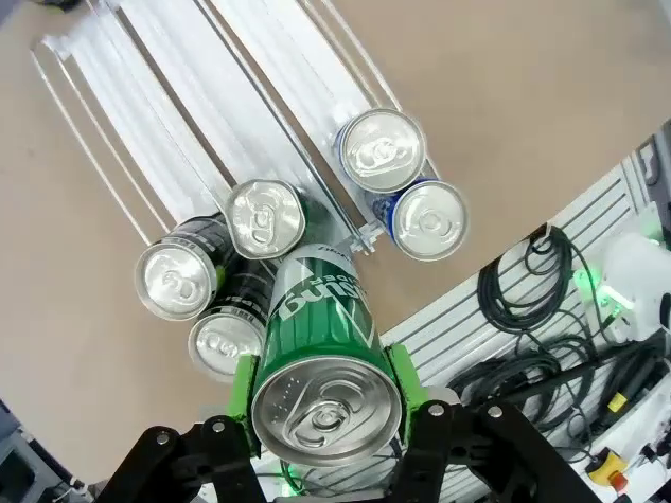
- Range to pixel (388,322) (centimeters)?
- 40.9 cm.
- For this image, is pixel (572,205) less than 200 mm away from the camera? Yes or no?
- No.
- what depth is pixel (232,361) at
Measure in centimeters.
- 24.9 cm.
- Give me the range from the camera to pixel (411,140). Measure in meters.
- 0.222 m.
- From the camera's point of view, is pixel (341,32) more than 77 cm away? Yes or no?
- No.
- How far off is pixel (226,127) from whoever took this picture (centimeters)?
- 33.8 cm.
